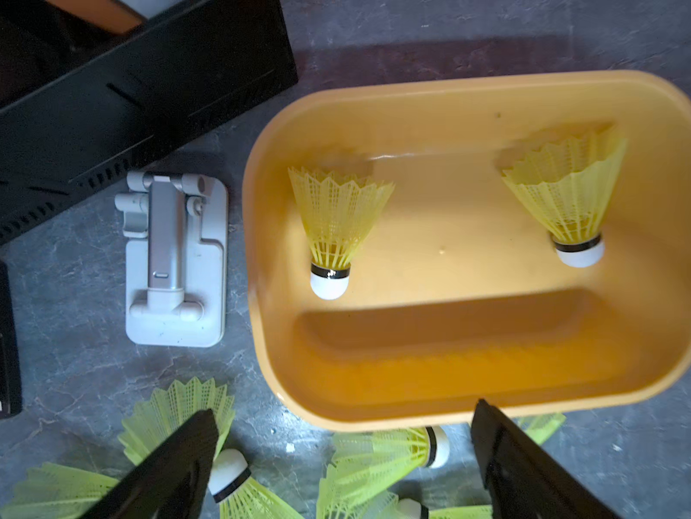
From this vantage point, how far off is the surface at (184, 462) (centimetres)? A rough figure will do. 8cm.
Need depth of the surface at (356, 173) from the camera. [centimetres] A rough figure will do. 20cm.
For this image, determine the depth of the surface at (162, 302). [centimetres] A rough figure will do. 19cm.
